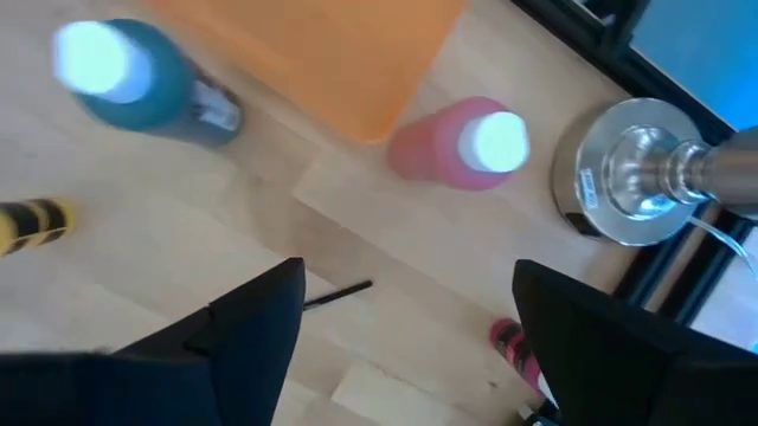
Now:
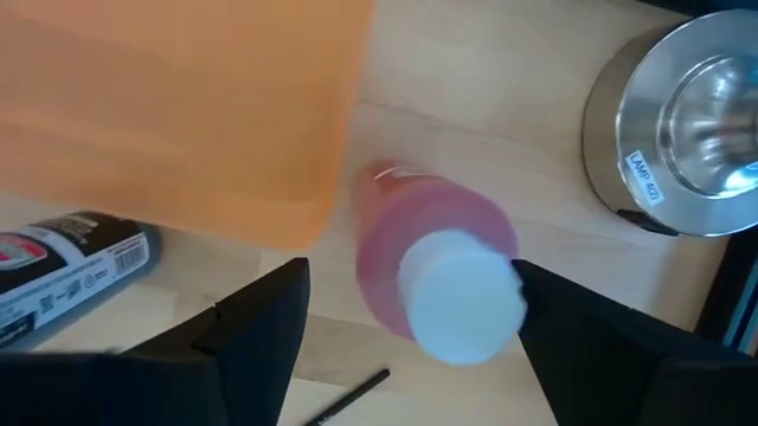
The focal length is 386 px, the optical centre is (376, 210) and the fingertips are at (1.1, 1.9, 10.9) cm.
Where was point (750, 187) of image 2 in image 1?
[656, 214]
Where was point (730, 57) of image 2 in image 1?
[654, 127]
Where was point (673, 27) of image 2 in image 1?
[624, 99]
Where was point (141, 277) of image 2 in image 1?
[223, 141]
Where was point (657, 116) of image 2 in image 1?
[603, 155]
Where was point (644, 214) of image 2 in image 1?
[583, 216]
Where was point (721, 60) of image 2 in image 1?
[649, 127]
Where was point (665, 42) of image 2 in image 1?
[617, 106]
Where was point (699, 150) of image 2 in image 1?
[626, 183]
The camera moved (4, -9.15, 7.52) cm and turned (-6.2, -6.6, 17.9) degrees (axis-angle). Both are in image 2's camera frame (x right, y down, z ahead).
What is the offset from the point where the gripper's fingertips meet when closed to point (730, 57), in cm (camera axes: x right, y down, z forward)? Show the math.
Match in image 1: (654, 127)
Lens distortion: small
With the camera's turn undone = (654, 127) rotated by (6.2, 6.6, -17.9) degrees = (689, -30)
Parallax in y = -30 - 57 = -87 px
Pixels from centre = -30 - 210 = -240 px
Depth = (focal length · move down - pixels from centre · move ahead) / parallax = (386 · (-9.15) - (-240) · 7.52) / (-87) = (-3531.9 - (-1804.8)) / (-87) = -1727.1 / (-87) = 19.9 cm
Right of the camera ≈ 18.4 cm
Down from the camera ≈ -8.0 cm
From the fingertips = (right, down, depth) - fingertips = (18.4, -8.0, 19.9) - (1.1, 1.9, 10.9) = (17.3, -9.9, 9.0) cm
If I closed now, would that point be between the fingertips? no
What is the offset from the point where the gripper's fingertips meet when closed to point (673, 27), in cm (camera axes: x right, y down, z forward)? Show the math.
Match in image 1: (624, 99)
Lens distortion: small
With the camera's turn undone = (624, 99) rotated by (6.2, 6.6, -17.9) degrees = (645, -48)
Parallax in y = -48 - 27 = -75 px
Pixels from centre = -48 - 210 = -258 px
Depth = (focal length · move down - pixels from centre · move ahead) / parallax = (386 · (-9.15) - (-258) · 7.52) / (-75) = (-3531.9 - (-1940.16)) / (-75) = -1591.74 / (-75) = 21.2 cm
Right of the camera ≈ 16.5 cm
Down from the camera ≈ -10.2 cm
From the fingertips = (right, down, depth) - fingertips = (16.5, -10.2, 21.2) - (1.1, 1.9, 10.9) = (15.4, -12.1, 10.3) cm
If I closed now, would that point be between the fingertips? no
